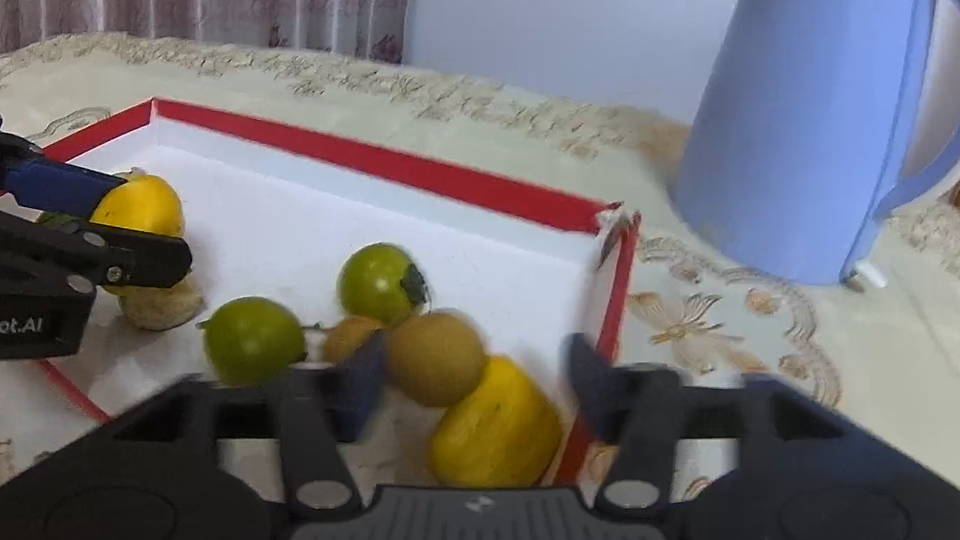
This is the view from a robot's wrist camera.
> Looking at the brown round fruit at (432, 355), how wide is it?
0.026 metres
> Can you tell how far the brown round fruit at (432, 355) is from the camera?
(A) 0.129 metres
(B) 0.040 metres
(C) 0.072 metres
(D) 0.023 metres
A
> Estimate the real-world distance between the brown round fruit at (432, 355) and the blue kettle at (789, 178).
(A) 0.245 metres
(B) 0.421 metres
A
